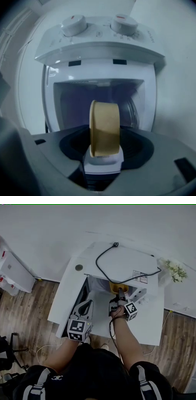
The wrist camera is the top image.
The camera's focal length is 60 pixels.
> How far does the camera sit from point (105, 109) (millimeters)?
Roughly 89 millimeters.
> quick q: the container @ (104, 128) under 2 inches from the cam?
No.
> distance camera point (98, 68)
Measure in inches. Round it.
Roughly 4 inches.
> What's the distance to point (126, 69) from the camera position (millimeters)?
Roughly 85 millimeters.
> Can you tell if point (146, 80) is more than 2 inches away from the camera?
Yes.
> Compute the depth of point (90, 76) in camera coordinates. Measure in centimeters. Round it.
Roughly 9 centimeters.
